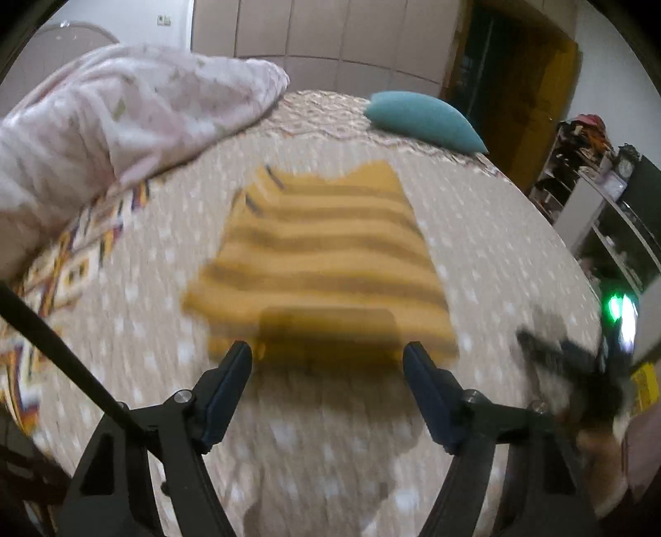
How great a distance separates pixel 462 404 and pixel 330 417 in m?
0.129

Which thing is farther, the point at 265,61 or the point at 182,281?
the point at 265,61

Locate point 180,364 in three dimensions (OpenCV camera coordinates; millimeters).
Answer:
(-120, 71, 173)

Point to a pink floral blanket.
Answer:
(108, 120)

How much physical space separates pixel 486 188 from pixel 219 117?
67.0cm

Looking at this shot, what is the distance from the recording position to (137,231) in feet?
0.878

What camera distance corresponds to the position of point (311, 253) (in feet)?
0.674

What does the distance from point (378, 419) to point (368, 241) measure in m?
0.143

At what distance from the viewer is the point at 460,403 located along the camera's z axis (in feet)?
0.202

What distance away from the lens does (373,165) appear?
34.2 cm

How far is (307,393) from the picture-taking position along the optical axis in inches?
6.95

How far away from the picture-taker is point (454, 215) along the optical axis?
383 millimetres

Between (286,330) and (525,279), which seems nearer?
(286,330)

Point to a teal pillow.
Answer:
(421, 120)

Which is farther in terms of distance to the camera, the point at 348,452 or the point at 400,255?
the point at 400,255

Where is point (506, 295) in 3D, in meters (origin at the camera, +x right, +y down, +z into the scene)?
(0.233, 0.024, 0.272)

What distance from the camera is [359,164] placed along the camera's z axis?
466 mm

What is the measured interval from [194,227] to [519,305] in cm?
42.9

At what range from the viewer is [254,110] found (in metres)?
0.597

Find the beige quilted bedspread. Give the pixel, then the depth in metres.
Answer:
(495, 256), 0.323 metres
